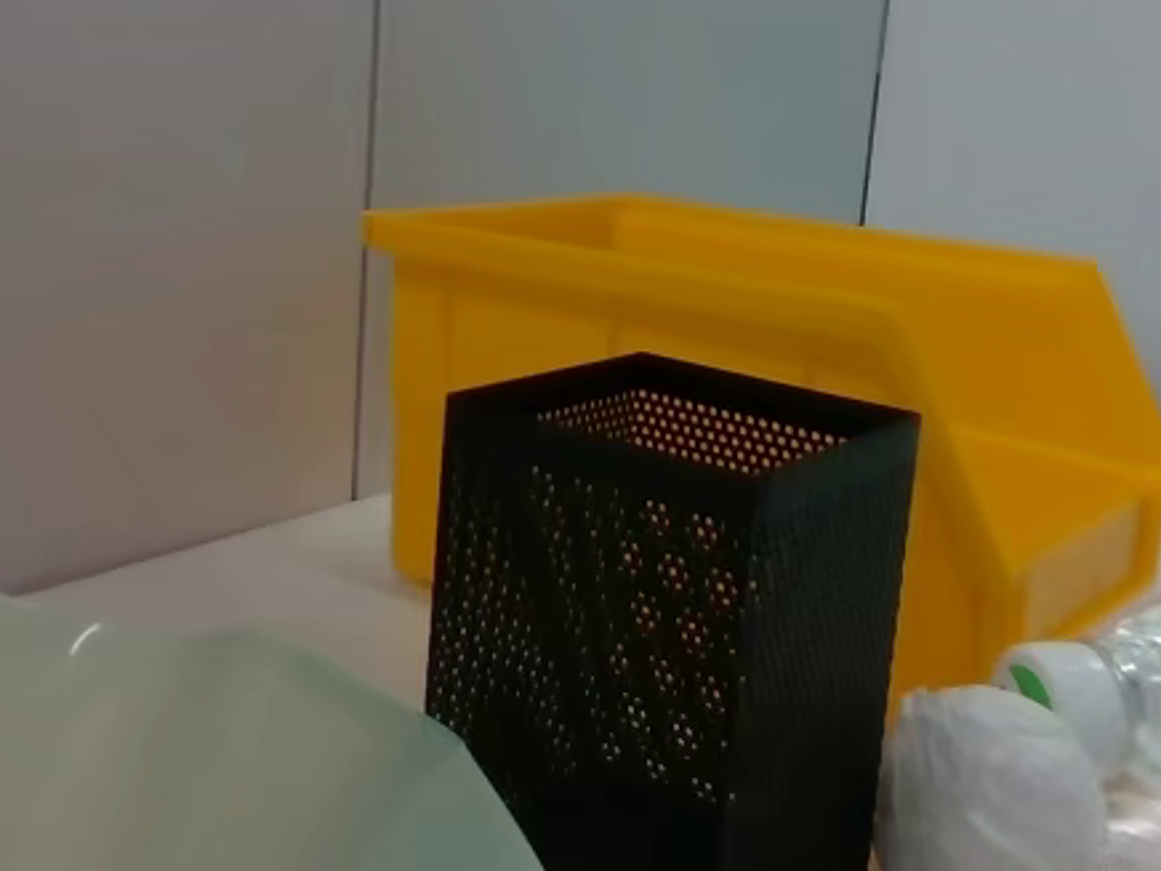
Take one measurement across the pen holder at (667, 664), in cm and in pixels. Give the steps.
Actual size ≈ 9.5 cm
Edges: (429, 635), (887, 682)
Size in the image = sqrt((887 - 429)^2 + (682 - 635)^2) = 460 px
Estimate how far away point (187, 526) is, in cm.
55.0
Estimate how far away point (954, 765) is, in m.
0.334
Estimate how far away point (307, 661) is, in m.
0.324
